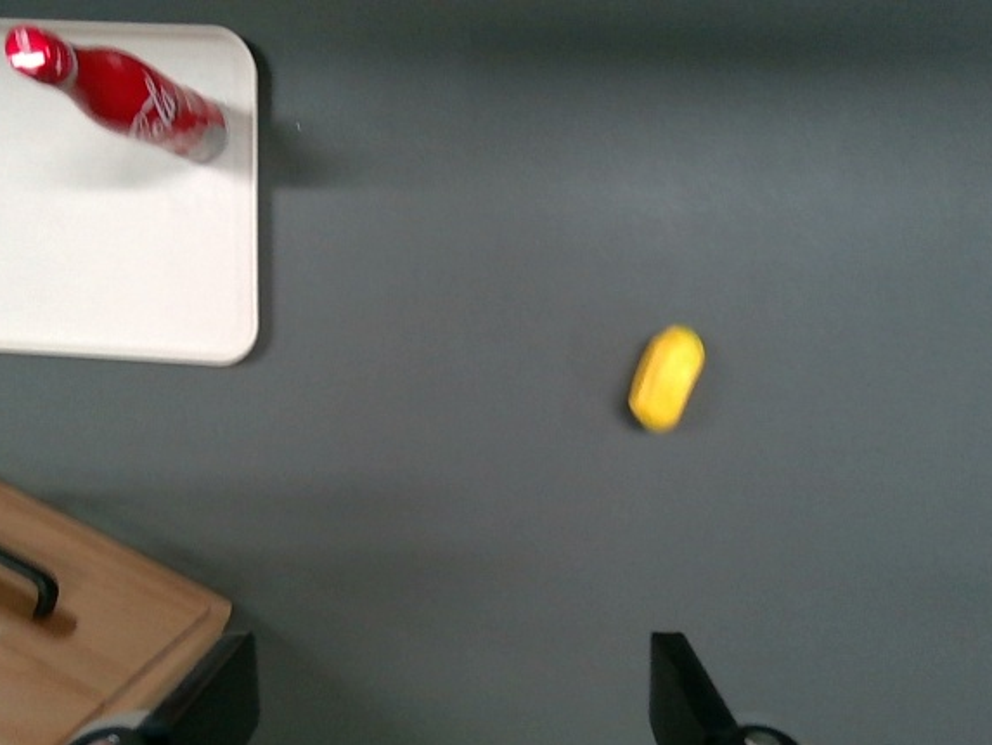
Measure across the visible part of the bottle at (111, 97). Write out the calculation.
Actual span ≈ 4.8 cm
Edges: (99, 123), (132, 57)
Apparent span = √((132 − 99)² + (123 − 57)²) = 74 px
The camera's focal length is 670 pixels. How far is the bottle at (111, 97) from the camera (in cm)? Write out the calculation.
Depth = focal length × actual span ÷ apparent span = 670 × 4.8 ÷ 74 = 43.5 cm
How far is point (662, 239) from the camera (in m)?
0.54
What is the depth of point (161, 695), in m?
0.47
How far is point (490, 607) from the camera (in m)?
0.60
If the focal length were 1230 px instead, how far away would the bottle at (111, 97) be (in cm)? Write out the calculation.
Depth = focal length × actual span ÷ apparent span = 1230 × 4.8 ÷ 74 = 79.8 cm
